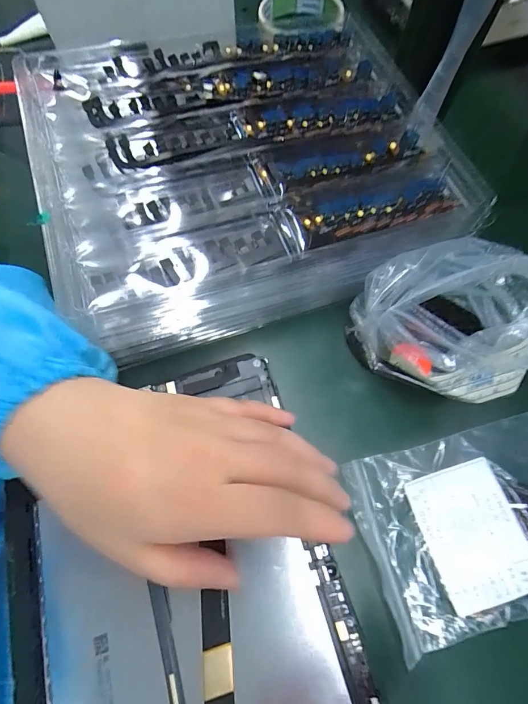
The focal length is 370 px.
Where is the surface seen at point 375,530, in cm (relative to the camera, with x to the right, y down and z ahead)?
(6.3, 10.2, 21.2)

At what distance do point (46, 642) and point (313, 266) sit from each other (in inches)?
9.61

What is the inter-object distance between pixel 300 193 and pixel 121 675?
0.278 m

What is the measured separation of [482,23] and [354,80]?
0.277ft

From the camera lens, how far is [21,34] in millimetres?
372

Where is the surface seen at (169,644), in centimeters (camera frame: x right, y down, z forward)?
(-4.5, 14.0, 17.5)

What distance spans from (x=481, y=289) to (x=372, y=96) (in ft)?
0.536

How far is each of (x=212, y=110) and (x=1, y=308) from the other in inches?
7.30

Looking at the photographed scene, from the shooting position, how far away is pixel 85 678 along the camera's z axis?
170 millimetres

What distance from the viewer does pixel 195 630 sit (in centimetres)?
17.8

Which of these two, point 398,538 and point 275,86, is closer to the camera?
point 398,538

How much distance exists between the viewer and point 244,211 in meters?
0.230

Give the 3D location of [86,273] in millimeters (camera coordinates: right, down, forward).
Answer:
(-110, -49, 223)

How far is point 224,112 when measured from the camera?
0.248 meters

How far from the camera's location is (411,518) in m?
0.216

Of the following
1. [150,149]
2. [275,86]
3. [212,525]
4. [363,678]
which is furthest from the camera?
[275,86]

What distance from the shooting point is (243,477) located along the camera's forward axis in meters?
0.158

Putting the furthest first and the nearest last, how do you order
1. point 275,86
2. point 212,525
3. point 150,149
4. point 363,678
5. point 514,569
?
point 275,86
point 150,149
point 514,569
point 363,678
point 212,525

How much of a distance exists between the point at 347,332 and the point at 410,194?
0.334 ft

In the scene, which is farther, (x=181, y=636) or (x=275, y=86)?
(x=275, y=86)

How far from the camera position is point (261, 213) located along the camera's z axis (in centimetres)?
23.0

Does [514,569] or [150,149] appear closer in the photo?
[514,569]

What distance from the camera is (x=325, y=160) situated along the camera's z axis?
0.255 meters
